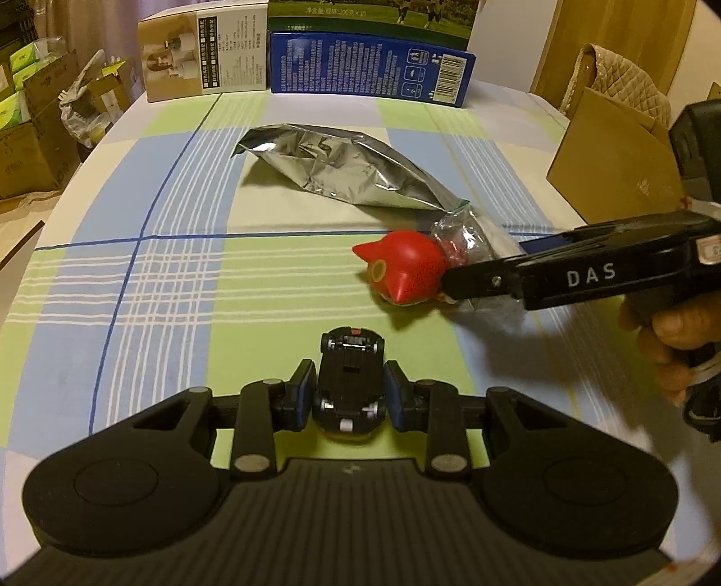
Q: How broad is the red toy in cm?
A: 4.5cm.
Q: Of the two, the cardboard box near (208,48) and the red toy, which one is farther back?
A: The cardboard box.
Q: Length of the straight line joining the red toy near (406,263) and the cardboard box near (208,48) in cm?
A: 39.8cm.
